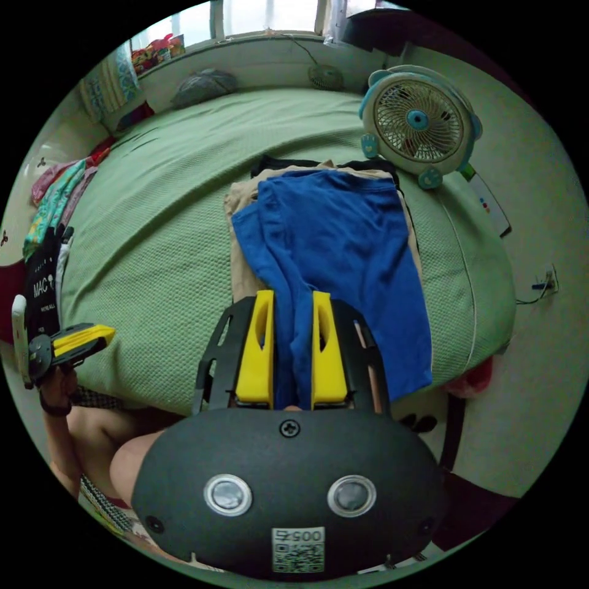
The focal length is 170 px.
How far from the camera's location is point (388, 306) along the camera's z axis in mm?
215

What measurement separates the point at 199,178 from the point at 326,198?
0.316 m

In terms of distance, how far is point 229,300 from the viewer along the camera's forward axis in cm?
23.7

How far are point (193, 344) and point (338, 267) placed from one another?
0.231 m

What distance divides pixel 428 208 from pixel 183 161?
25.44 inches

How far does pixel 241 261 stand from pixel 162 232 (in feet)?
0.705

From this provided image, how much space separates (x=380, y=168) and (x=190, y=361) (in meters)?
0.477

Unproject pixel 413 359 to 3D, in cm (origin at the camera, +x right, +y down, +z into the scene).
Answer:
(16.4, 8.5, 20.0)

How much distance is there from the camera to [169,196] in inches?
11.49

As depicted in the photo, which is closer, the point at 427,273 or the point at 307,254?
the point at 307,254

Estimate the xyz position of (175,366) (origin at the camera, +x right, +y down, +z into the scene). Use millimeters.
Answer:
(-188, 104, 211)

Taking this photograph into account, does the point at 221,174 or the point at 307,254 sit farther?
the point at 221,174

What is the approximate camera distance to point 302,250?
204 millimetres

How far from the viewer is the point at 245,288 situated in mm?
207

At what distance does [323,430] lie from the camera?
0.044 m

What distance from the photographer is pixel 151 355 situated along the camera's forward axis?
0.213 meters

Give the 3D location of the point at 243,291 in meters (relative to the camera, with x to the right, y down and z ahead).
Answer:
(-0.068, -0.010, 0.208)

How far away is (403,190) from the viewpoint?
315mm

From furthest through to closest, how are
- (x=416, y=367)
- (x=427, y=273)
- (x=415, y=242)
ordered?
1. (x=427, y=273)
2. (x=415, y=242)
3. (x=416, y=367)

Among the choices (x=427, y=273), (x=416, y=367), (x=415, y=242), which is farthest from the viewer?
(x=427, y=273)

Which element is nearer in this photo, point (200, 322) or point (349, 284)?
point (349, 284)

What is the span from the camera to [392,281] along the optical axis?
219mm

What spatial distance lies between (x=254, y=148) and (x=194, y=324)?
0.426 metres
